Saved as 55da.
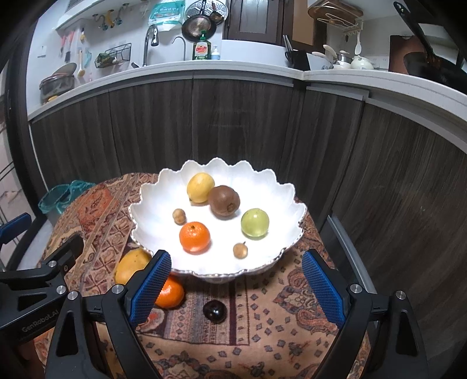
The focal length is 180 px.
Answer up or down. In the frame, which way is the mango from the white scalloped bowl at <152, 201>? Down
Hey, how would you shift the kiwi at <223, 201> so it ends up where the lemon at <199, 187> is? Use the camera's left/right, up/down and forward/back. 1.9 inches to the left, 1.0 inches up, 1.0 inches forward
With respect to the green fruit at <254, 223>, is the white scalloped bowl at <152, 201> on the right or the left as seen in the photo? Left
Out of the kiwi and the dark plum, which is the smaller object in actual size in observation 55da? The dark plum
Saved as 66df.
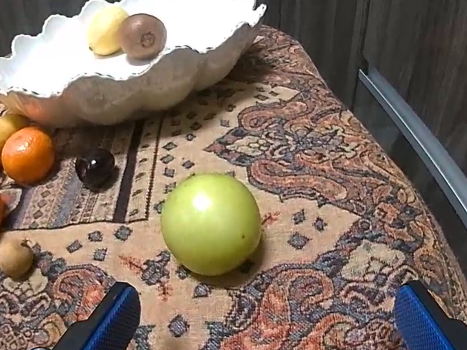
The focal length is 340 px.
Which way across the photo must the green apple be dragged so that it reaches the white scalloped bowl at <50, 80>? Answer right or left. Left
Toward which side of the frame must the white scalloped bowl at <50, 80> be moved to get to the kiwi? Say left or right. Right
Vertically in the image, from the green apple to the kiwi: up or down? Up
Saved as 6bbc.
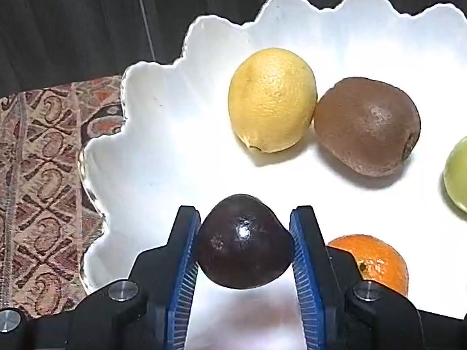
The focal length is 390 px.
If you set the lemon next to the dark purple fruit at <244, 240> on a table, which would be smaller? The dark purple fruit
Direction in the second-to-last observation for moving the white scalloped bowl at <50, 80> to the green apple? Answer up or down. Down
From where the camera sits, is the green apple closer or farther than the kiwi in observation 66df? Closer
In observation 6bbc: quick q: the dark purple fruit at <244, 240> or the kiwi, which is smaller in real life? The dark purple fruit
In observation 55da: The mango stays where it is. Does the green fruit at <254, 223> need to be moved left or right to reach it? Left
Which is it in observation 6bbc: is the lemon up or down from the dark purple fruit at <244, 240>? Up
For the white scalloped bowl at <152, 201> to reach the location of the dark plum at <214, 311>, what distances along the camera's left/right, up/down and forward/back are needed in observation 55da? 5.1 inches to the right, 5.1 inches down, 4.8 inches back
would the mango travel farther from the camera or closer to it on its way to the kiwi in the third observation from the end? Farther
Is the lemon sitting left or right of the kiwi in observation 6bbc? Left
